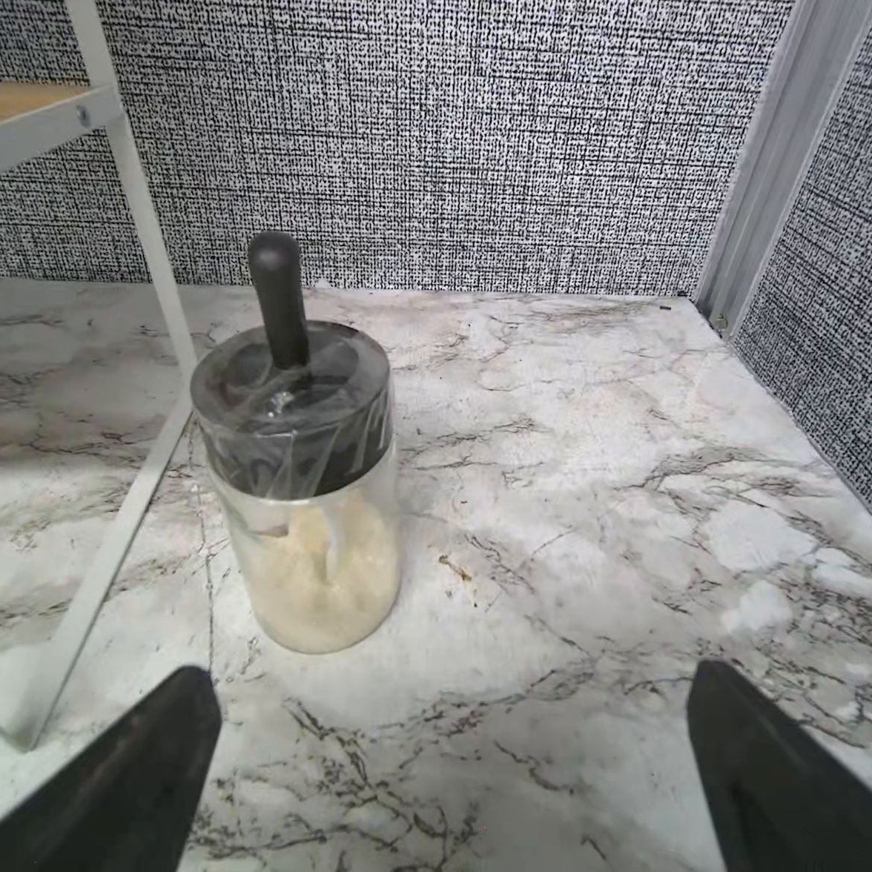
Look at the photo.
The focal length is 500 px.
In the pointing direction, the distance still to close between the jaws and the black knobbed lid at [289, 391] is 3 inches.
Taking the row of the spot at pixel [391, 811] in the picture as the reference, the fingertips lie above it.
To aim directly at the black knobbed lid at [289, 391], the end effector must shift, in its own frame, up.
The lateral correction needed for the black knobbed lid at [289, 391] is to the left.
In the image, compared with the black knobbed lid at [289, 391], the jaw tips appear lower.
